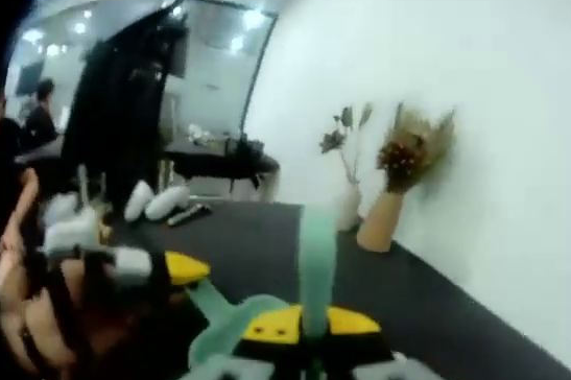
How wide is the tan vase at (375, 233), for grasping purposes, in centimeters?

About 6.6 centimeters.

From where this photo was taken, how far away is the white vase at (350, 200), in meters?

About 0.535 meters.

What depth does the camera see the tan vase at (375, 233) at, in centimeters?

About 47.1 centimeters.

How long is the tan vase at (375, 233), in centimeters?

About 13.8 centimeters.

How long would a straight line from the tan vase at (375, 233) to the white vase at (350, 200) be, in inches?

About 4.2 inches.

